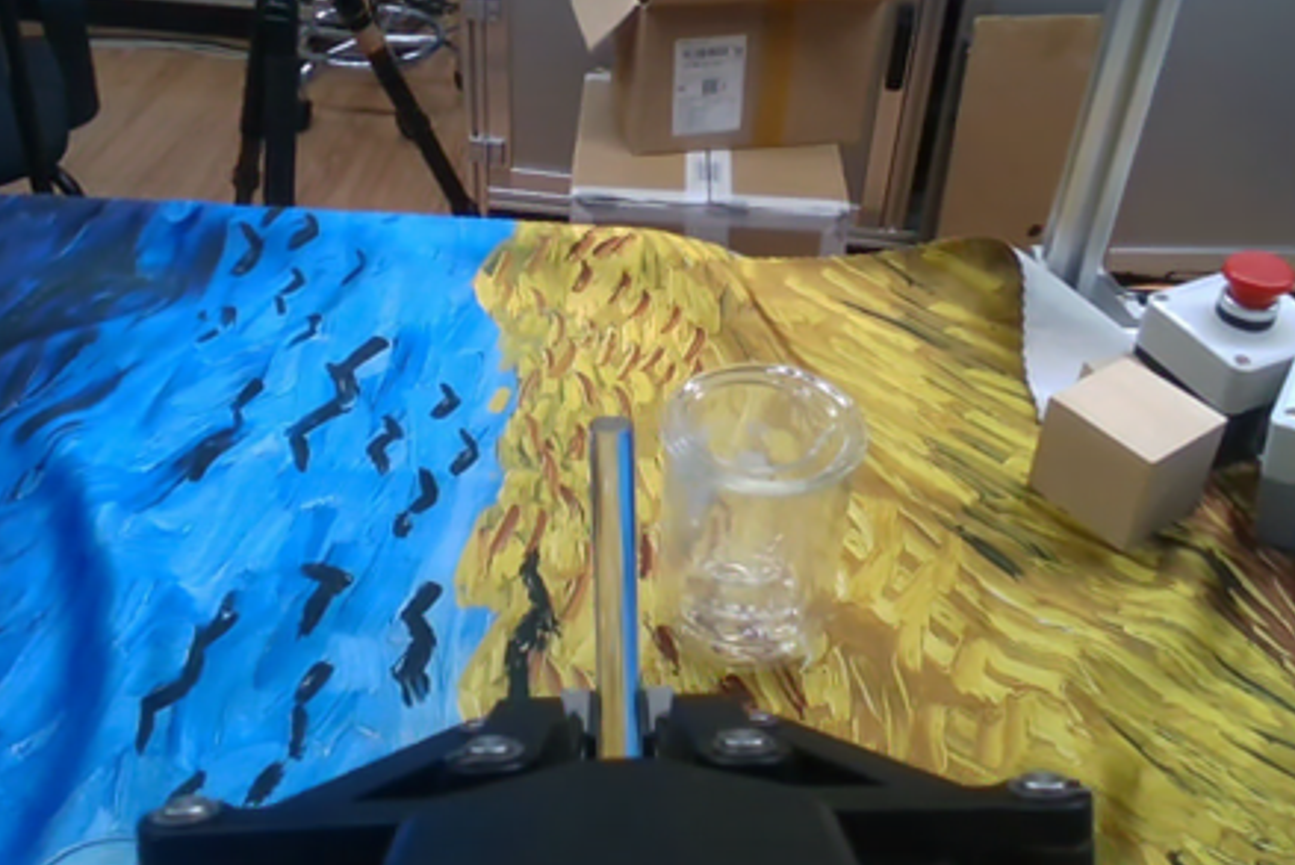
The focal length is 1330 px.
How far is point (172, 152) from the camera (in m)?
2.633
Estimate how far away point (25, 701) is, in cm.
54.5
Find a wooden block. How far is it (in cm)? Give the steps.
Location: (1134, 432)
Edge pixels: (1047, 406), (1198, 499)
Span in pixels = sqrt((1198 - 1047)^2 + (499 - 406)^2) = 177 px
Actual span ≈ 8.9 cm
Depth = focal length * actual span / span in pixels = 1330 * 8.9 / 177 = 66.9 cm
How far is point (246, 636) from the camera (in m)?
0.577
